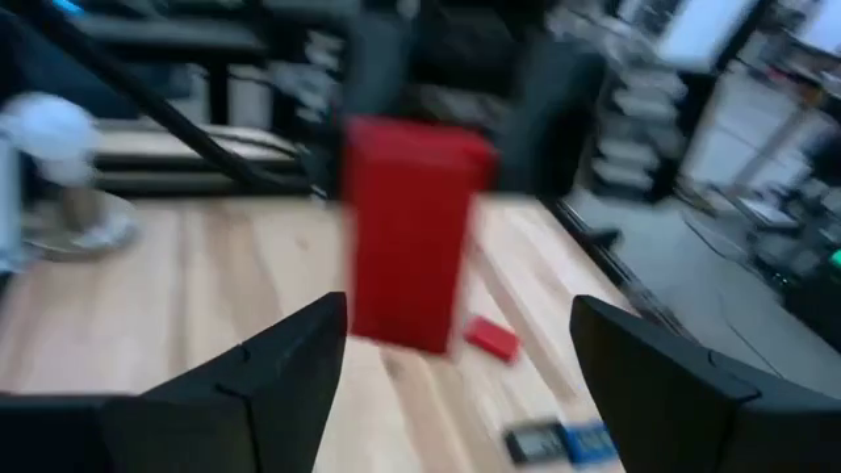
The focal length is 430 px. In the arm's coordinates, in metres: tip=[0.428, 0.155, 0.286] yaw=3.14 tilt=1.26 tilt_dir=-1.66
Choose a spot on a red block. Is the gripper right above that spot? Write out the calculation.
Red block: at (418, 164)
Spot straight below the gripper: (443, 353)
Error right in the image ≈ -0.019 m
Error up in the image ≈ 0.022 m
Image right, in the arm's axes = (cos(yaw), sin(yaw)) = (cos(3.14), sin(3.14)) = (-1.000, 0.002)
Image up, in the arm's axes = (-sin(yaw), cos(yaw)) = (-0.002, -1.000)
Move = error right · image right + error up · image up = -0.019 · (-1.000, 0.002) + 0.022 · (-0.002, -1.000) = (0.019, -0.022) m
Target = tip + move = (0.428, 0.155) + (0.019, -0.022) = (0.447, 0.133) m
Length of the move = √(0.019² + (-0.022)²) = 0.029 m
Lined up (within 0.02 m)? 0.029 ≥ 0.02, so no
